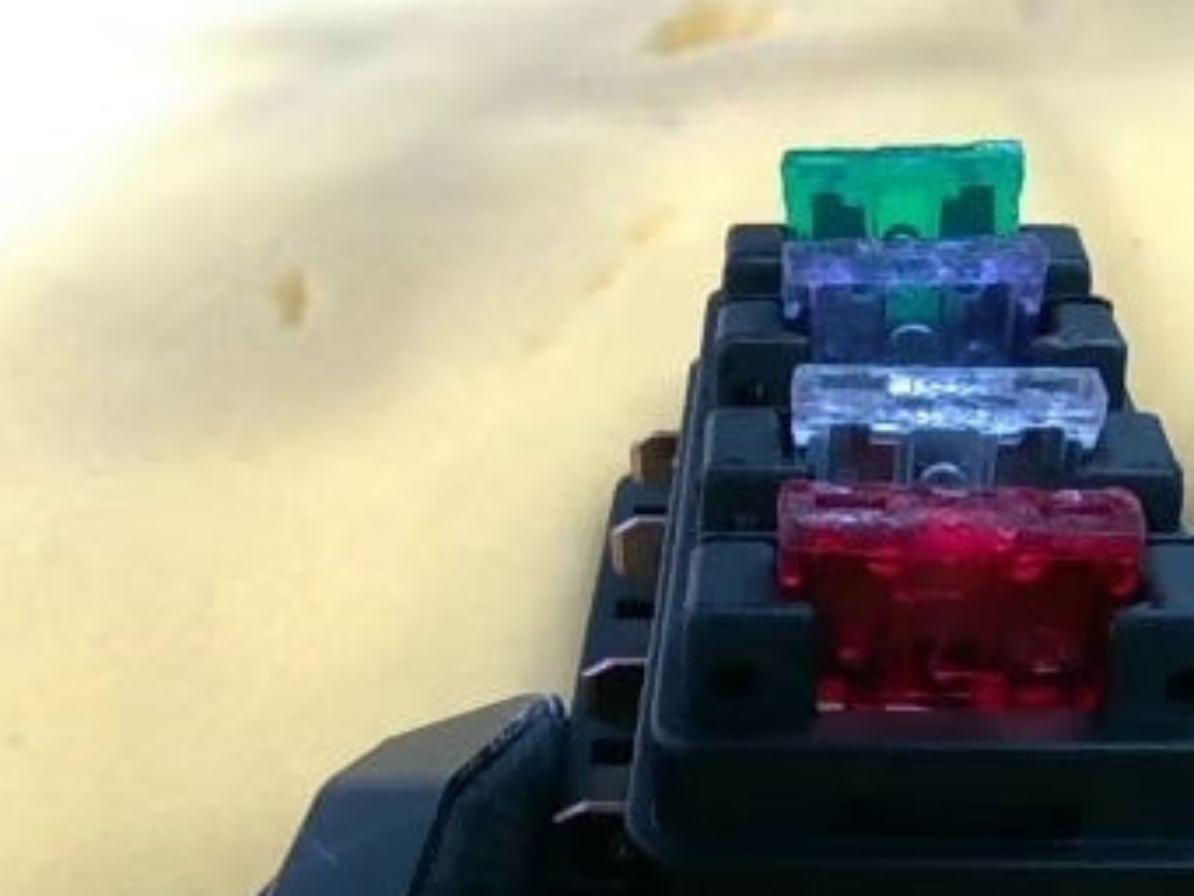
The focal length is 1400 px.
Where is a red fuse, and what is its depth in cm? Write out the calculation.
Pixel: (957, 596)
Opposite edges: (793, 595), (1132, 595)
Size in the image = 1132 - 793 = 339 px
Real size: about 1.8 cm
Depth = focal length * real size / size in the image = 1400 * 1.8 / 339 = 7.4 cm
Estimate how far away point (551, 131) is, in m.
0.186
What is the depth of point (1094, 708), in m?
0.078
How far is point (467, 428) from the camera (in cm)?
14.0
